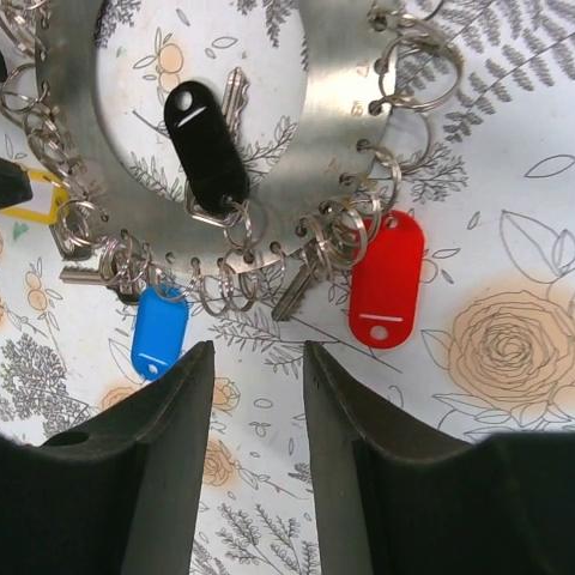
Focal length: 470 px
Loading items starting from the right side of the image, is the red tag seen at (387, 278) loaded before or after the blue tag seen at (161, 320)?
before
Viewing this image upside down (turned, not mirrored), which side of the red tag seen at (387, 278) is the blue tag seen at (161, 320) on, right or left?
right
